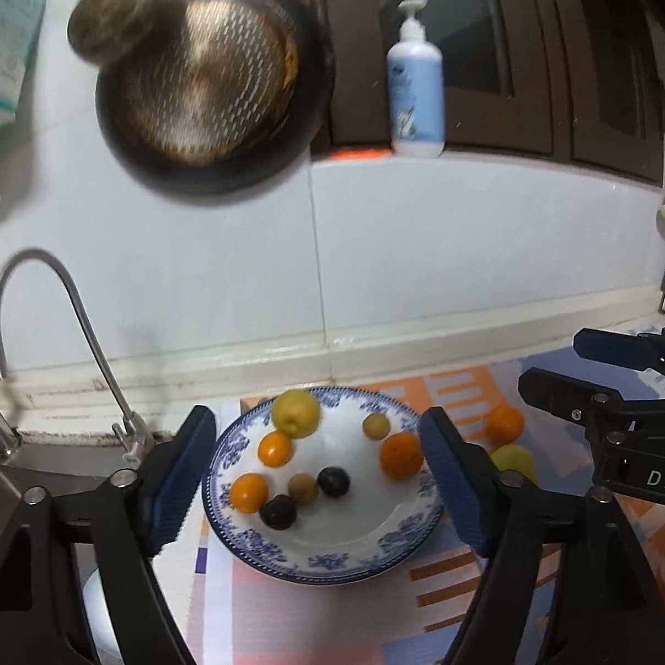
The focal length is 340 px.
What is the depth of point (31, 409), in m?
0.373
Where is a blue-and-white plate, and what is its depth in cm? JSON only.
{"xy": [347, 539], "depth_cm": 22.0}
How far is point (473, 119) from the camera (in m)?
0.341
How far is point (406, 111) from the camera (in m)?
0.288
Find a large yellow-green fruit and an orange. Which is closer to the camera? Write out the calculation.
Large yellow-green fruit: pixel (295, 409), depth ≈ 30.4 cm
Orange: pixel (402, 452), depth ≈ 25.9 cm
Depths: 25.9 < 30.4
Closer to the camera: orange
